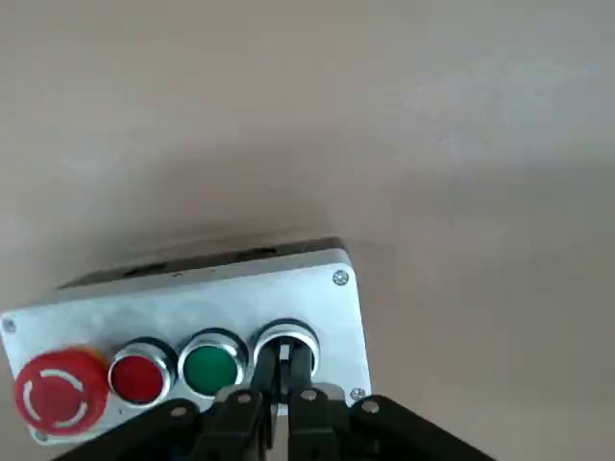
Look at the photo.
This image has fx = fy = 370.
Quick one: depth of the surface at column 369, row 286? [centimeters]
22.9 cm
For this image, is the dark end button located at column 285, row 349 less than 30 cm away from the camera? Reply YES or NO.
YES
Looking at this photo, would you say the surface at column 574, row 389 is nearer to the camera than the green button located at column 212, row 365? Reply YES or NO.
NO
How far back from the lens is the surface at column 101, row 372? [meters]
0.151 m
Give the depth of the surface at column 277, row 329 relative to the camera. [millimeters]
152 mm
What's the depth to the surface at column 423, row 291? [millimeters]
228 mm
